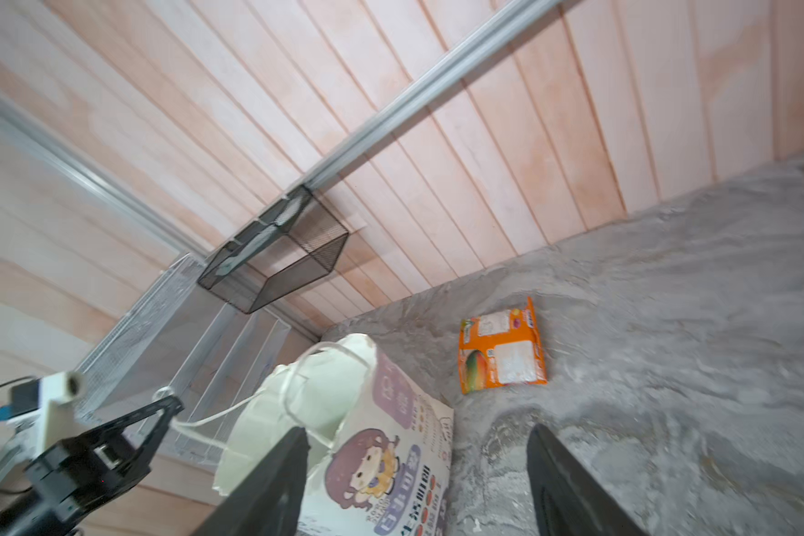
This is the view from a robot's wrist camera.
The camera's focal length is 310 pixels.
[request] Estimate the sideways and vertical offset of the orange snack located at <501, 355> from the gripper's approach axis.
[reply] Right 132 millimetres / down 254 millimetres.
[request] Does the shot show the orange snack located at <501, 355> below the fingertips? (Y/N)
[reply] N.
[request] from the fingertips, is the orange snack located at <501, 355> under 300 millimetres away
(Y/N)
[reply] N.
